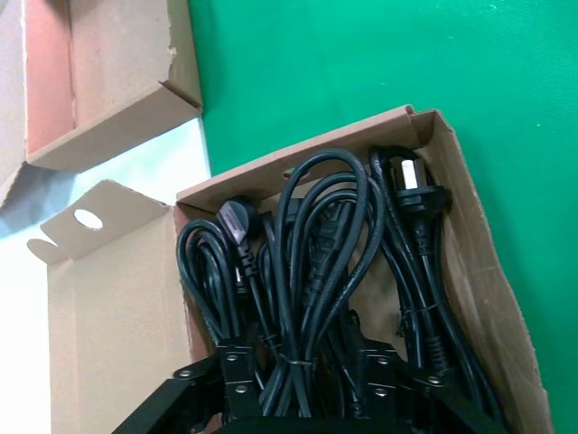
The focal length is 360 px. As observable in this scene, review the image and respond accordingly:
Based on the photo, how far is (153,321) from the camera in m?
0.28

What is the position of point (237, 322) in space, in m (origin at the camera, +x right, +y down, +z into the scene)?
(-0.033, 0.073, 0.242)

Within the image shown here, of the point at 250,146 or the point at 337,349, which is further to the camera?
the point at 250,146

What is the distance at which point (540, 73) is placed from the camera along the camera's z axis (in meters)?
0.21

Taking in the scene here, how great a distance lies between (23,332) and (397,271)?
380 mm

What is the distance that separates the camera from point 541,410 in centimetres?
16.3

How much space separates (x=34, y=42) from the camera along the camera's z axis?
1.175 feet

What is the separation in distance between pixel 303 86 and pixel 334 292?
172mm

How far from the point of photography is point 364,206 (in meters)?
0.19

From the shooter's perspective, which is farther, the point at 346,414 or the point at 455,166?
the point at 346,414

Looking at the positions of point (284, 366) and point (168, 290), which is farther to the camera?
point (168, 290)

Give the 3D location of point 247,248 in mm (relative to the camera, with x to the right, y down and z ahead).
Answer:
(-28, 24, 253)

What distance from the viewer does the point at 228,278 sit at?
23.9 cm

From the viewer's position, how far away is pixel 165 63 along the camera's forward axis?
0.930 ft

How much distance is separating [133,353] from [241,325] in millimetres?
107

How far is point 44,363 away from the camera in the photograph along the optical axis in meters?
0.34

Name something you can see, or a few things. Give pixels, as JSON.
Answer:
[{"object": "tangled black cords", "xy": [315, 243]}]

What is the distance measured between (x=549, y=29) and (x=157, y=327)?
1.101ft
